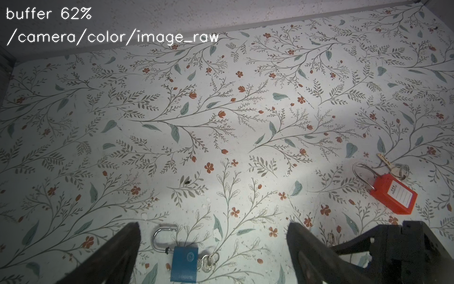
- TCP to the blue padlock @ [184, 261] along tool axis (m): 0.063
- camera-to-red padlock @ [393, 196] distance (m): 0.245
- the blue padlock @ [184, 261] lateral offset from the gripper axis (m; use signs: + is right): -0.038
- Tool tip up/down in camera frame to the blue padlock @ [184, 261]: down
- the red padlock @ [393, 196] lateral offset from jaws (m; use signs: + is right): 0.280
